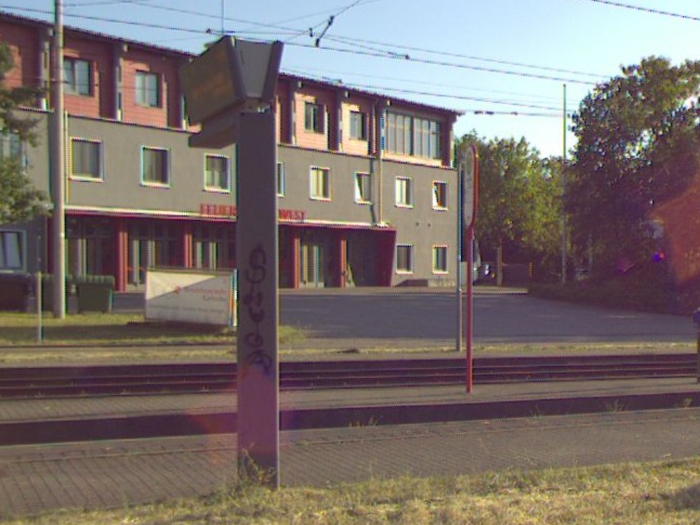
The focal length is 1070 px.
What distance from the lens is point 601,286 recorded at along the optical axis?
185 ft

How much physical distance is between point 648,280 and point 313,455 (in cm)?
4865

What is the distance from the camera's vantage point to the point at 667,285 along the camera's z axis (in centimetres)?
5496

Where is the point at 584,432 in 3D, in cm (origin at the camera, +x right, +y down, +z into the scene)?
(247, 172, 1099)

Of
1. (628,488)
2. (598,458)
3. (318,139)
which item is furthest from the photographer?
(318,139)

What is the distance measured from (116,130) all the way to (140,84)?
3291mm

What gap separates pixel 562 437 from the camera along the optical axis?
1051 cm

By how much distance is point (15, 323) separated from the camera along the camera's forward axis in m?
34.6

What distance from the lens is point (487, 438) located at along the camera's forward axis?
419 inches

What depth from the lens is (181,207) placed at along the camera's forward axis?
57.3 metres

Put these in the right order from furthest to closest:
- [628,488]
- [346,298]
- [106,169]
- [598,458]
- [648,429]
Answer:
[106,169] > [346,298] > [648,429] > [598,458] > [628,488]

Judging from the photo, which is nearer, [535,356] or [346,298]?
[535,356]

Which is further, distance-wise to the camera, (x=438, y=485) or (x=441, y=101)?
(x=441, y=101)

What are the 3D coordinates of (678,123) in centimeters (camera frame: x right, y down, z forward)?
(1794, -735, 5638)

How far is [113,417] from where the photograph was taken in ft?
42.7

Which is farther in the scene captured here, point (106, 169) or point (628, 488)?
point (106, 169)

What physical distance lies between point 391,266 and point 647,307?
23.1 m

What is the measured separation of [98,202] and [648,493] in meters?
49.1

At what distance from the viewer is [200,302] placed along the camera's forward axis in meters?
36.0

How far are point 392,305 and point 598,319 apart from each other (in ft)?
29.4

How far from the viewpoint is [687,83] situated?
216ft

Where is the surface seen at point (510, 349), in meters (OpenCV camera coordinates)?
(3.60, 1.87, 23.64)

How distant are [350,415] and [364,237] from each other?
56.0 meters
